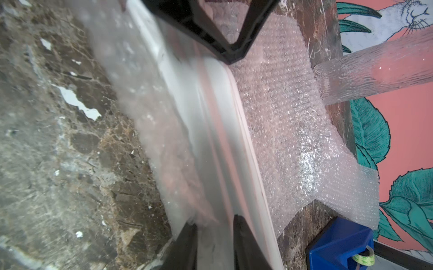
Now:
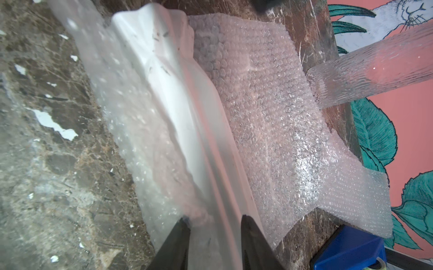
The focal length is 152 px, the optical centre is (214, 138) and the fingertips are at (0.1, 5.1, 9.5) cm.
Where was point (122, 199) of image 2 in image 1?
[142, 181]
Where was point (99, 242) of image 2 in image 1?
[119, 220]
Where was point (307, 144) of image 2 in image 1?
[310, 138]
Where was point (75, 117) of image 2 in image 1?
[98, 97]
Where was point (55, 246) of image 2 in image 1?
[79, 222]
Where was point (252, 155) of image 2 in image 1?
[261, 146]
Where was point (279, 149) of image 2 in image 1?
[285, 142]
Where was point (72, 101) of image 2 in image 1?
[95, 81]
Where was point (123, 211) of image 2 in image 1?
[143, 192]
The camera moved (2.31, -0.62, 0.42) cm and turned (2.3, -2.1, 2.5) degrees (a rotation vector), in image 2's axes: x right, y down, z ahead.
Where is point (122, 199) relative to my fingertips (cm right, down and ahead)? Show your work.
Same point in image 1: (142, 181)
Lens distortion: small
With the camera's turn undone = (142, 181) rotated by (-2.3, 2.1, -2.5) degrees = (150, 190)
Disparity in x = 150 - 122 = 28 px
Pixels from centre = 150 - 214 = -64 px
Depth = (focal length · move right - pixels from centre · move ahead) / disparity = (152 · 2.31 - (-64) · 0.42) / 28 = (351.12 - (-26.88)) / 28 = 378 / 28 = 13.5 cm
Right of the camera ≈ -8.2 cm
Down from the camera ≈ 5.1 cm
Offset = (right, down, depth) - fingertips = (-8.2, 5.1, 13.5) - (0.1, 5.1, 9.5) = (-8.3, 0.0, 4.0) cm
If I closed now, would that point be between the fingertips? no
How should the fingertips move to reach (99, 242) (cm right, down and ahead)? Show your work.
Same point in image 1: (119, 220)
Lens distortion: small
With the camera's turn undone = (119, 220) rotated by (-2.3, 2.1, -2.5) degrees = (128, 230)
Disparity in x = 128 - 99 = 29 px
Pixels from centre = 128 - 214 = -86 px
Depth = (focal length · move right - pixels from centre · move ahead) / disparity = (152 · 2.31 - (-86) · 0.42) / 29 = (351.12 - (-36.12)) / 29 = 387.24 / 29 = 13.4 cm
Right of the camera ≈ -10.2 cm
Down from the camera ≈ 8.6 cm
Offset = (right, down, depth) - fingertips = (-10.2, 8.6, 13.4) - (0.1, 5.1, 9.5) = (-10.3, 3.5, 3.9) cm
If I closed now, would that point be between the fingertips? no
